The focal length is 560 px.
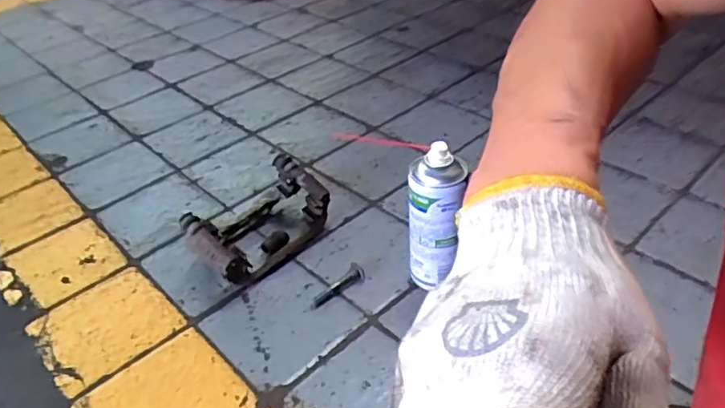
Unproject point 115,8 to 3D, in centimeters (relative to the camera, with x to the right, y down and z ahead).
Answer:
(-73.7, -58.3, 167.0)

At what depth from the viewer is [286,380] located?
0.607 meters

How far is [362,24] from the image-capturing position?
4.592 feet

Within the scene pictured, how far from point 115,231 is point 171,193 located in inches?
4.11

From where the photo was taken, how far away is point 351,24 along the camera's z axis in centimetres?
140.0

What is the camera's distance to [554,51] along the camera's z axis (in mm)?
320

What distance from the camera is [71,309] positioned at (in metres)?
0.703

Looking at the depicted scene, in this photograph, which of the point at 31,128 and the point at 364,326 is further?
the point at 31,128

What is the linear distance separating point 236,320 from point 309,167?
324mm

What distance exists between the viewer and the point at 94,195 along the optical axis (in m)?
0.896

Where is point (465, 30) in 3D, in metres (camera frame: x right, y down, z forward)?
(0.244, -0.410, 1.344)

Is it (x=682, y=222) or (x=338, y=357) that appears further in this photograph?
(x=682, y=222)

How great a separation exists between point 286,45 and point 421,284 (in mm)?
839

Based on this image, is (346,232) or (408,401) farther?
(346,232)

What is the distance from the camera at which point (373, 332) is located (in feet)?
2.117

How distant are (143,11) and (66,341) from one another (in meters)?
1.231

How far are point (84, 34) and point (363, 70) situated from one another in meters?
0.836

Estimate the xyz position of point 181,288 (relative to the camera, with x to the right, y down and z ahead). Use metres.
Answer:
(-0.233, 0.108, 0.722)

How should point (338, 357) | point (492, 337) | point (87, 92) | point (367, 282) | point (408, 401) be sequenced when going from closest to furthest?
point (492, 337) < point (408, 401) < point (338, 357) < point (367, 282) < point (87, 92)

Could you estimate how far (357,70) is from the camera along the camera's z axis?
1.199 metres

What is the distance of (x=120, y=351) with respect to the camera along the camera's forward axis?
64.9 centimetres

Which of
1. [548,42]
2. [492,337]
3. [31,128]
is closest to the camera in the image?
[492,337]

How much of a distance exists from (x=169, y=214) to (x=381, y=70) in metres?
0.571
